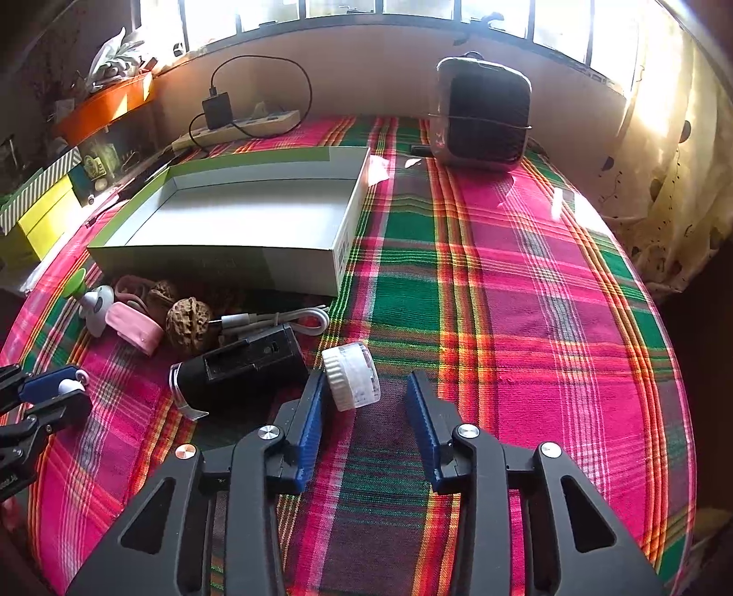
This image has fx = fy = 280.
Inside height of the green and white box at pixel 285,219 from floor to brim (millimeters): 34
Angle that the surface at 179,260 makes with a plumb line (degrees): 1
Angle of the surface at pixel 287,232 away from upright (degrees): 89
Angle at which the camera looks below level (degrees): 50
